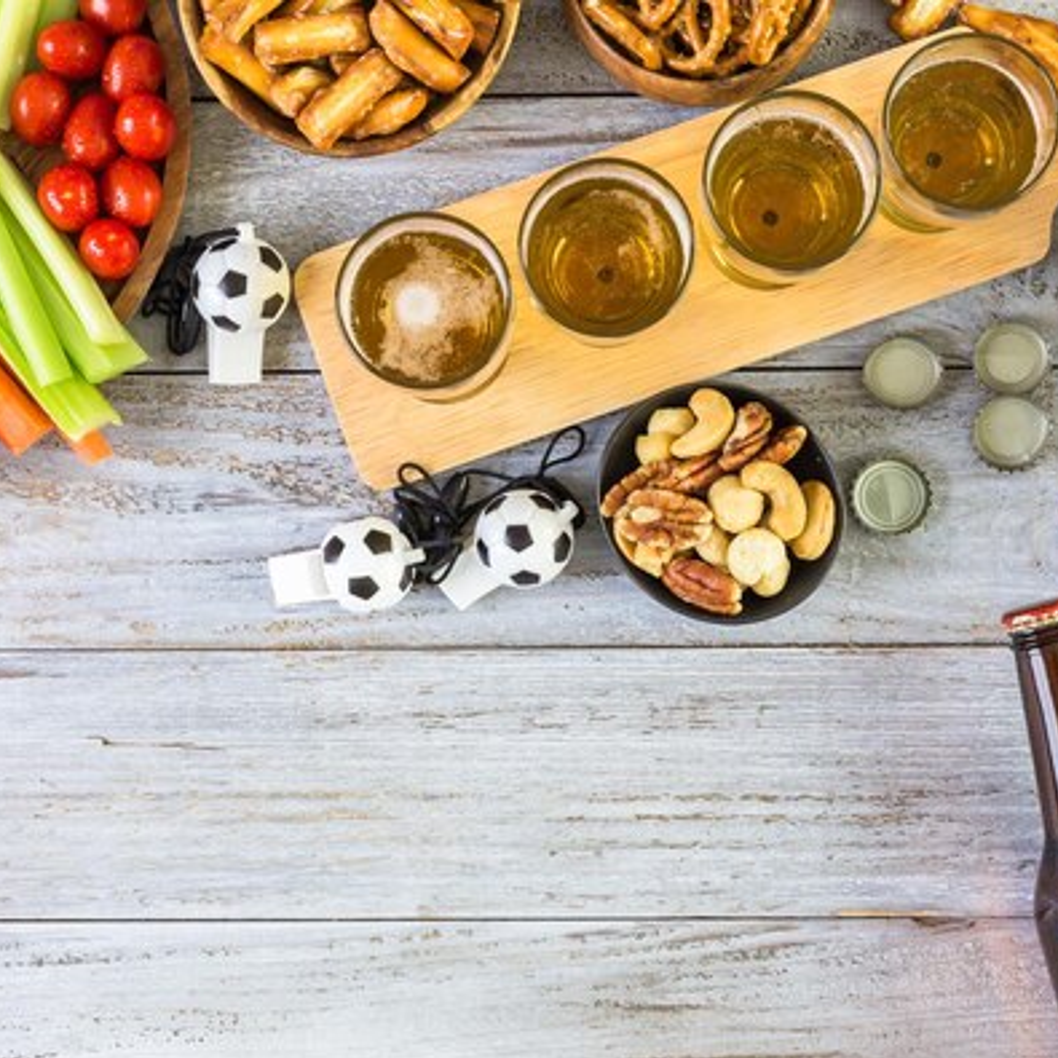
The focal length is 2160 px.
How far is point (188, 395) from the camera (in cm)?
86.2
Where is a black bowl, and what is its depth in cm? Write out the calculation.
Location: (799, 467)
Edges: (625, 416), (820, 585)
Size in the image = sqrt((820 - 625)**2 + (585 - 416)**2) = 258 px
Real size ~ 9.9 cm
Depth = focal length * real size / size in the image = 2160 * 9.9 / 258 = 82.9 cm
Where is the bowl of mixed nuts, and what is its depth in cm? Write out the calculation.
Location: (721, 504)
Edges: (622, 421), (818, 585)
Size in the image = sqrt((818 - 622)**2 + (585 - 421)**2) = 256 px
Real size ~ 9.7 cm
Depth = focal length * real size / size in the image = 2160 * 9.7 / 256 = 81.8 cm
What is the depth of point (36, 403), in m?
0.846
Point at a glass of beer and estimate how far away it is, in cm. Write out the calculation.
Location: (965, 132)
Edges: (909, 229), (1019, 46)
Size in the image = sqrt((1019 - 909)**2 + (229 - 46)**2) = 214 px
Real size ~ 8.1 cm
Depth = focal length * real size / size in the image = 2160 * 8.1 / 214 = 81.8 cm
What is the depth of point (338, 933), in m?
0.863
